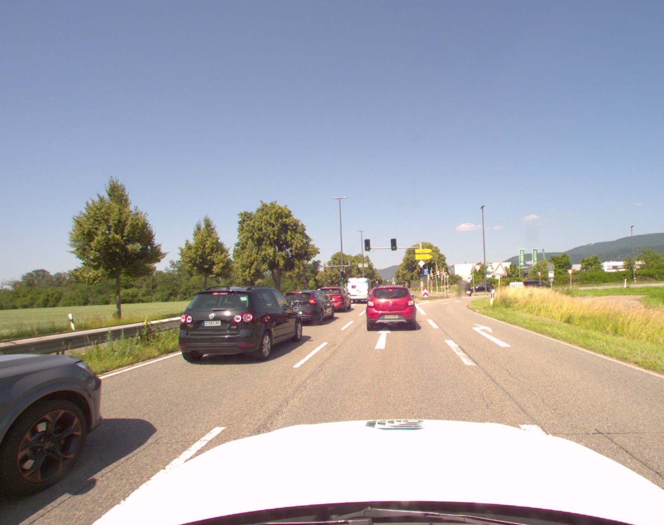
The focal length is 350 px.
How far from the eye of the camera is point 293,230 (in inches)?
2531

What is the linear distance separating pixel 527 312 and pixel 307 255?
50676mm

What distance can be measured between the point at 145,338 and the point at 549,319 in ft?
45.1

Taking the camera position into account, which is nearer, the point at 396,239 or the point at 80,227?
the point at 80,227

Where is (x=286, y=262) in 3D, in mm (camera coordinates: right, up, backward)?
(-7800, -27, -67174)

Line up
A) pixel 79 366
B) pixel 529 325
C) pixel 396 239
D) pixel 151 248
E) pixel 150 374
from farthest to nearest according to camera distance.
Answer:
pixel 396 239 > pixel 151 248 > pixel 529 325 > pixel 150 374 > pixel 79 366

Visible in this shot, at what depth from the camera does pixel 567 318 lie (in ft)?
40.1

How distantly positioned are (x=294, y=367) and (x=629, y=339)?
8560 millimetres

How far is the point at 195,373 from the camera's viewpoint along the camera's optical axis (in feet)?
22.5

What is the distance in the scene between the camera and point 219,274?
42.2 meters

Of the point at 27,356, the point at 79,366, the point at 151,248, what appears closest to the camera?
the point at 27,356

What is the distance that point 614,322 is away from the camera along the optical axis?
966cm

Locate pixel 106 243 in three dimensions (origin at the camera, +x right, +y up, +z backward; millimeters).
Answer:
(-15862, 1257, -28763)

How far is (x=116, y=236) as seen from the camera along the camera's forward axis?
2891 cm

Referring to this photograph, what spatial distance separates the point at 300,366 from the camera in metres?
6.91

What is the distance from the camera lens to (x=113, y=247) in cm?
2899

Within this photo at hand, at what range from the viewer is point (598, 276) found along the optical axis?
5730 centimetres

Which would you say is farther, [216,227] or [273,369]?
[216,227]

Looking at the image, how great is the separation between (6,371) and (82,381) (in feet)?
1.93

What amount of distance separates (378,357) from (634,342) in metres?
6.58

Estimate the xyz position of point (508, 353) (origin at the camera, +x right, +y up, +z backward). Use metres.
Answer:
(3.84, -1.94, -7.10)

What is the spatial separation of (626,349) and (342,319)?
11.6 m

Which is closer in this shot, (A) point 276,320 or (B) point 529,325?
(A) point 276,320
